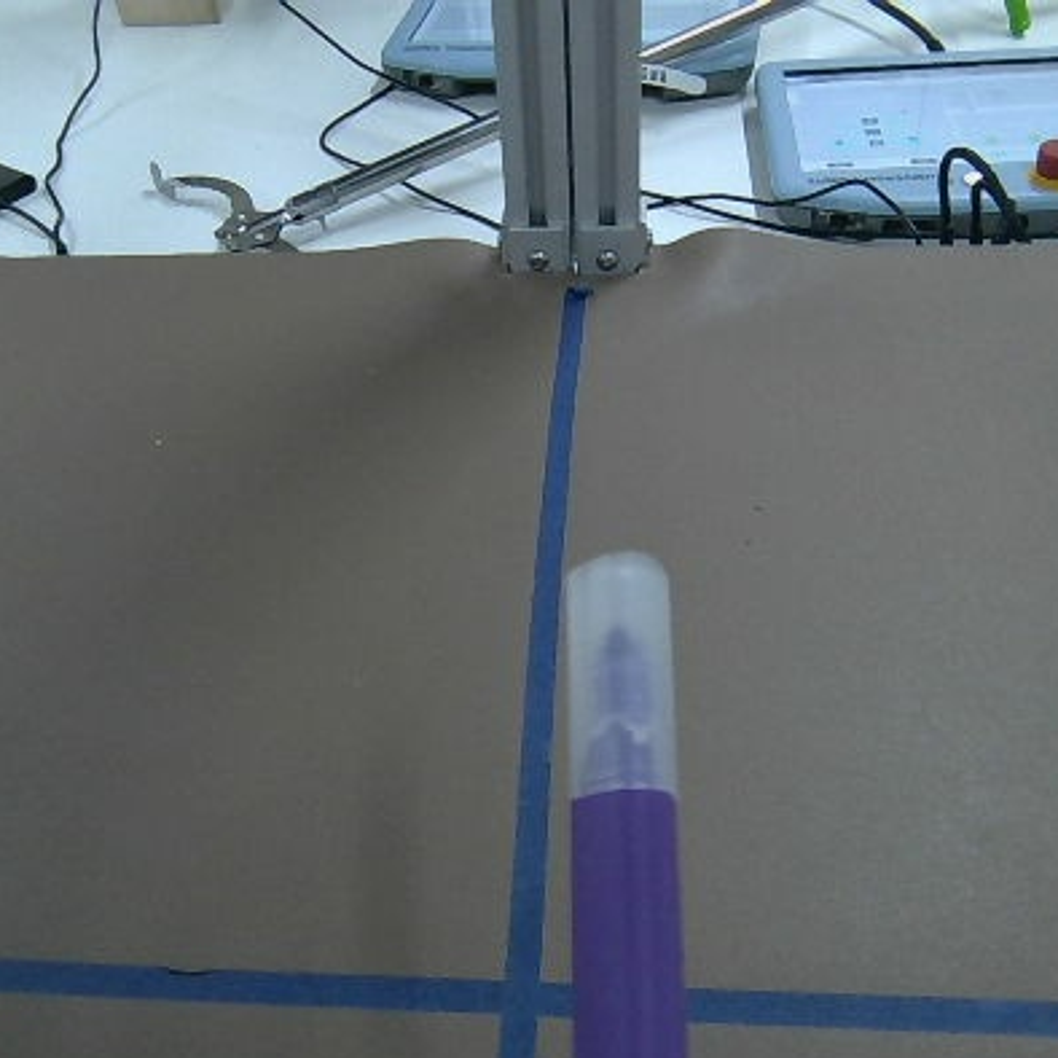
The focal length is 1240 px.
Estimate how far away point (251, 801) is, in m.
0.392
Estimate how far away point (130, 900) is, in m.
0.369
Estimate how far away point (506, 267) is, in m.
0.594
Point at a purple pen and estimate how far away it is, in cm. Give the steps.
Location: (627, 914)
Endpoints: (572, 924), (680, 919)
Size in pixels = sqrt((680 - 572)^2 + (924 - 919)^2) = 108 px
True size ≈ 1.5 cm
Depth = focal length * true size / size in pixels = 1240 * 1.5 / 108 = 17.2 cm
